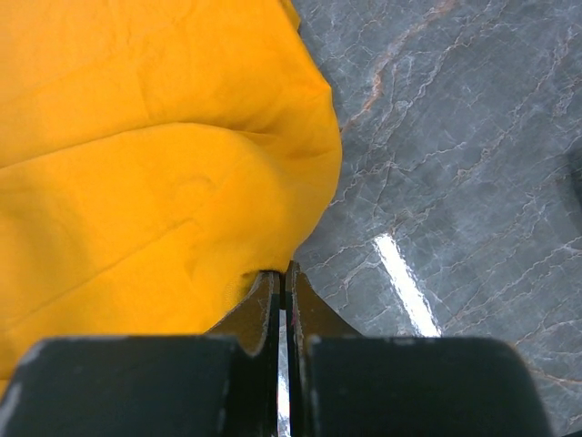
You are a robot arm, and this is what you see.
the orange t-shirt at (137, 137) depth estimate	12.2 in
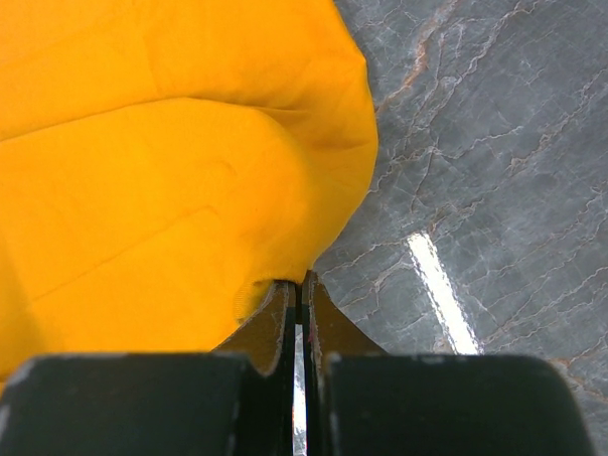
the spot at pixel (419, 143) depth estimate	10.6 in
